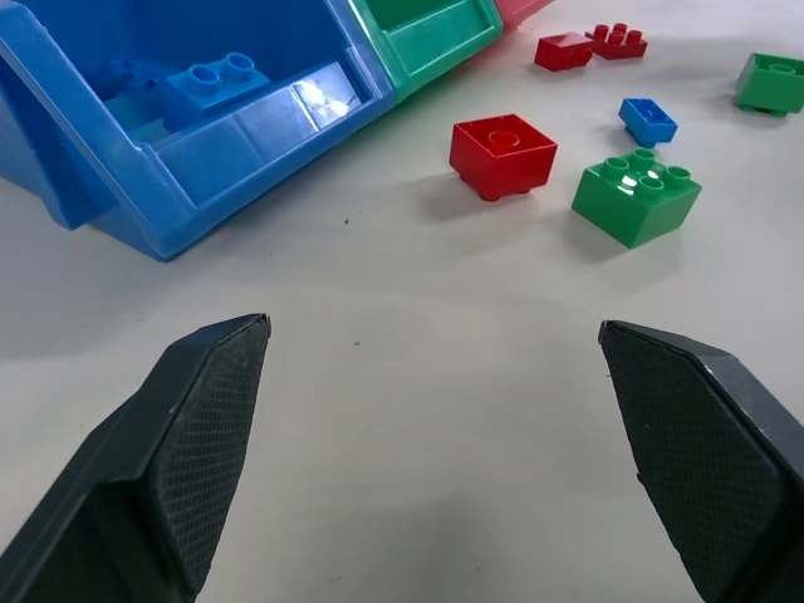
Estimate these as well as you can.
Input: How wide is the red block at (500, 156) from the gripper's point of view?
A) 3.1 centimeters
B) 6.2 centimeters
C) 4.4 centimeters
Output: C
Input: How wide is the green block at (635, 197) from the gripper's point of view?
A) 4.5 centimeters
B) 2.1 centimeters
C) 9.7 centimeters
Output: A
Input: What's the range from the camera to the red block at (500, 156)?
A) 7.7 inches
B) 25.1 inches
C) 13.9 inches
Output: A
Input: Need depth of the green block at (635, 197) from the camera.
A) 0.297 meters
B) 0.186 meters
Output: B
